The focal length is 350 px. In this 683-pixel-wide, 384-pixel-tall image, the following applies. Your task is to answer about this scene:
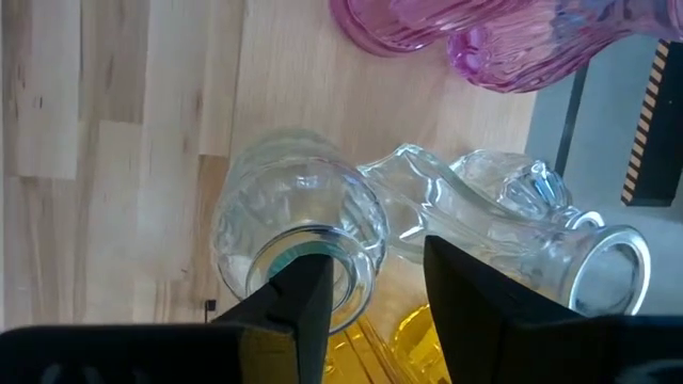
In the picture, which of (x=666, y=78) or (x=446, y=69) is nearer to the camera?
(x=446, y=69)

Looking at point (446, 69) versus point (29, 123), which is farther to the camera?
point (29, 123)

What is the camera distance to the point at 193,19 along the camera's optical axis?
0.28 meters

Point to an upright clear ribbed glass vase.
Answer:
(290, 218)

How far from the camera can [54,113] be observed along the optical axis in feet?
0.84

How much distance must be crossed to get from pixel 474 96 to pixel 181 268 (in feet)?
0.92

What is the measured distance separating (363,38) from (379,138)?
54 millimetres

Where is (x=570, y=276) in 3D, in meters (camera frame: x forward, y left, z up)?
(0.093, -0.060, -0.023)

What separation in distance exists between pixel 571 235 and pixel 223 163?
0.905ft

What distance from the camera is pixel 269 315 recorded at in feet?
0.20

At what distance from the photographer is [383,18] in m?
0.16

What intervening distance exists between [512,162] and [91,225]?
0.32 m

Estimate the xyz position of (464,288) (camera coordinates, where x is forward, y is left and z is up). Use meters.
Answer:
(0.076, -0.026, -0.021)

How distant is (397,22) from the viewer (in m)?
0.15

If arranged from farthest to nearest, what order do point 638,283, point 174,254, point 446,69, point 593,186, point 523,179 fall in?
point 593,186 → point 174,254 → point 446,69 → point 523,179 → point 638,283

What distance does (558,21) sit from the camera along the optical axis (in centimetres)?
14.5

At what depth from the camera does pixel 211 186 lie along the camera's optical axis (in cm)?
30.9

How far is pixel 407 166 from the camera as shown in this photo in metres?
0.20
